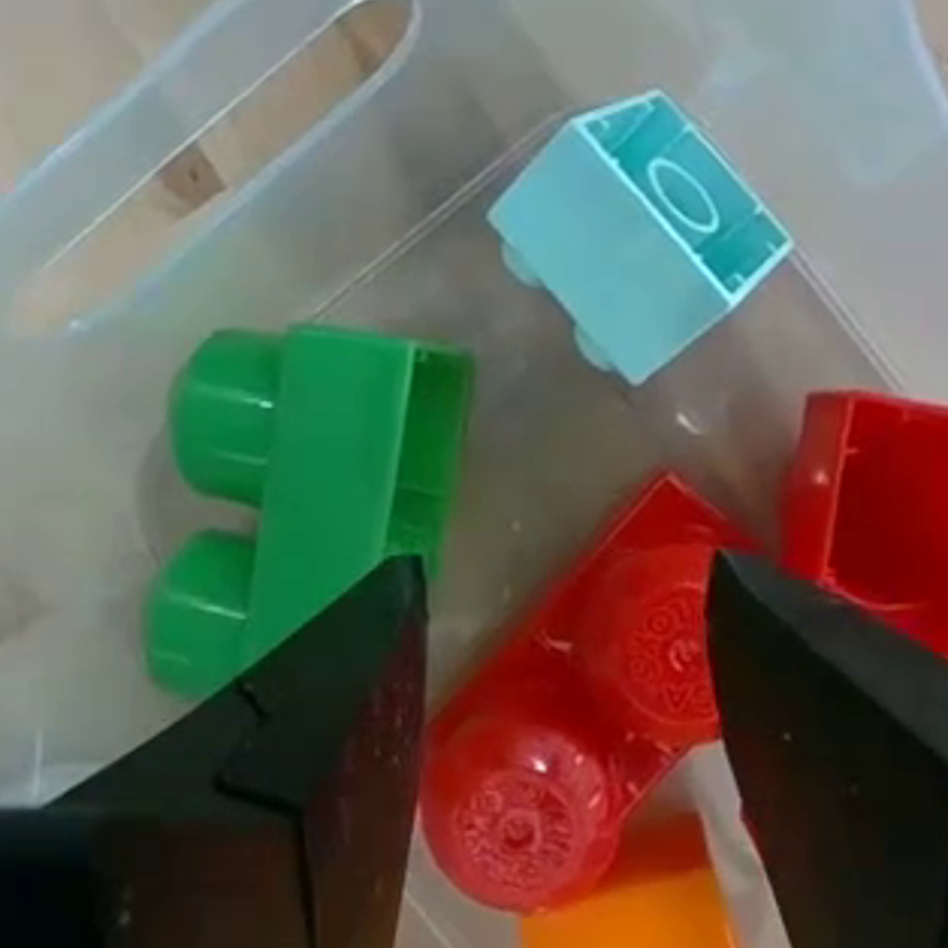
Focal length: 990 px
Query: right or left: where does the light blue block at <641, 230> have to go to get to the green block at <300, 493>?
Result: left
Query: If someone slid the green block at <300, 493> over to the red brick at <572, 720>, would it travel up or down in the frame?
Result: down
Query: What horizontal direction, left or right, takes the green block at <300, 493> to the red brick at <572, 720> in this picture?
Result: right
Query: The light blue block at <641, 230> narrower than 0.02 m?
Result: no
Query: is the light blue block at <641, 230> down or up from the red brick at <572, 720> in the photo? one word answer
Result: up
